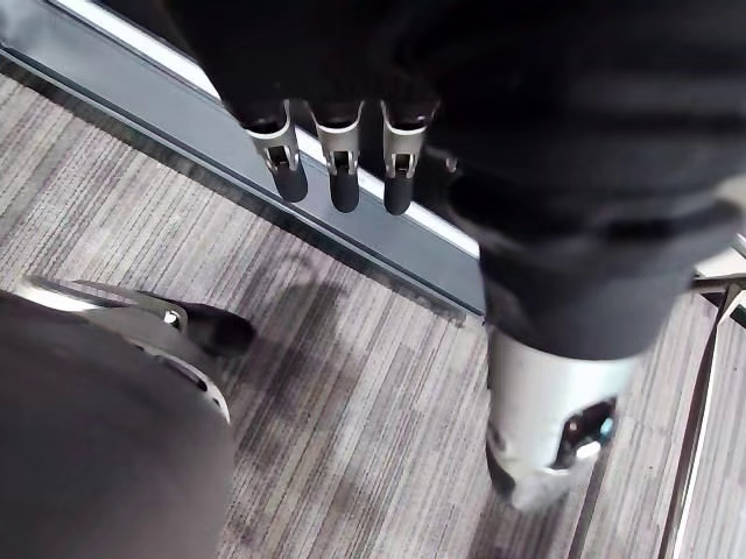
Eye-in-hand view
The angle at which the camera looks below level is 74 degrees.
